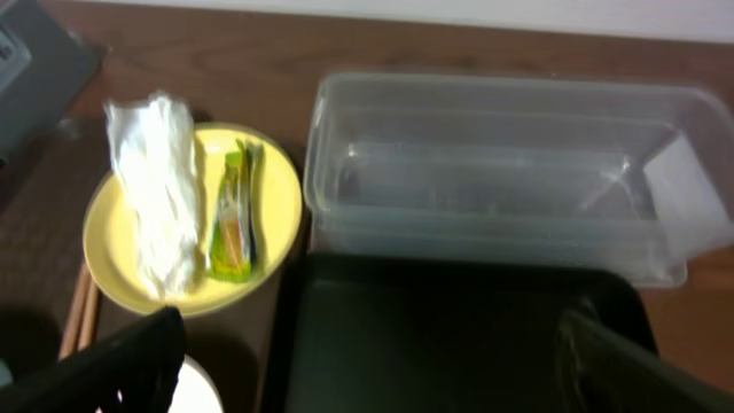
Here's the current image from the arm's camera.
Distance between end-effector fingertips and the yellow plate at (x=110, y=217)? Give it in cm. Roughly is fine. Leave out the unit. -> 33
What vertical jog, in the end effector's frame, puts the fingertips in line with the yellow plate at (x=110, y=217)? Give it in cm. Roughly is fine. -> down by 8
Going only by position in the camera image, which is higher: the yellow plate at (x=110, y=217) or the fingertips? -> the yellow plate at (x=110, y=217)
